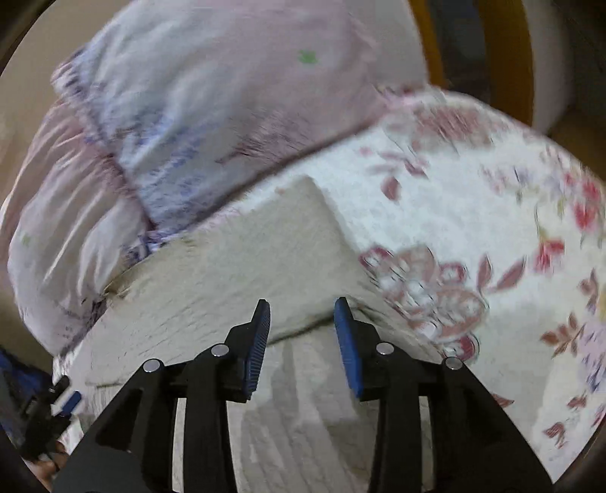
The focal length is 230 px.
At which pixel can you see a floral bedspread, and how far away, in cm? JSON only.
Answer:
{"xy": [473, 235], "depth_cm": 14.8}

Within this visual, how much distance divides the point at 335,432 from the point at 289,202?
0.668 feet

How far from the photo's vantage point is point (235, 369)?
0.230 ft

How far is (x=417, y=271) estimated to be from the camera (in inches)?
6.24

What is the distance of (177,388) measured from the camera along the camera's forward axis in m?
0.062

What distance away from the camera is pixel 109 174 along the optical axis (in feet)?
0.833

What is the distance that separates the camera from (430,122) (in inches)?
10.02

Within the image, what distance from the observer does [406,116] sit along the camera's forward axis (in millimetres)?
282

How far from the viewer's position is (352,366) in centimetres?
7.5

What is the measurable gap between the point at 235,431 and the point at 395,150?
1.031 ft

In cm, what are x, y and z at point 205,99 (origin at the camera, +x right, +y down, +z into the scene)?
(-11.5, -17.4, 21.7)

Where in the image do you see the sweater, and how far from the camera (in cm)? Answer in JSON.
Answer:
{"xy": [242, 273], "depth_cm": 20.3}

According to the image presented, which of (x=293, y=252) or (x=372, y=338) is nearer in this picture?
(x=372, y=338)

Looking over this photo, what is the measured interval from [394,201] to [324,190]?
81mm

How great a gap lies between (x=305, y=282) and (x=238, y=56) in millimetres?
261

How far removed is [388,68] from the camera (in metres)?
0.303

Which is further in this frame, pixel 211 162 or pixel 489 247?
pixel 211 162

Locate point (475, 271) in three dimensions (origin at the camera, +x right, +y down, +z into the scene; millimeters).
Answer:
(113, 16, 122)

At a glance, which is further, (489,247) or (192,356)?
(192,356)
